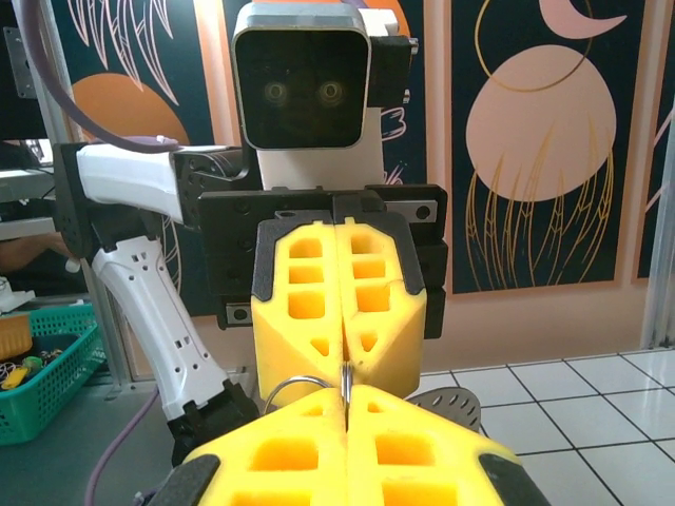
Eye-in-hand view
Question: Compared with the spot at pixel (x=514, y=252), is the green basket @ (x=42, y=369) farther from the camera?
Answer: No.

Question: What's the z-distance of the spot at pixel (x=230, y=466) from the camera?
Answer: 2.4 in.

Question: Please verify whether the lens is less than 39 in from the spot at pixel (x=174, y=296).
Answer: Yes.

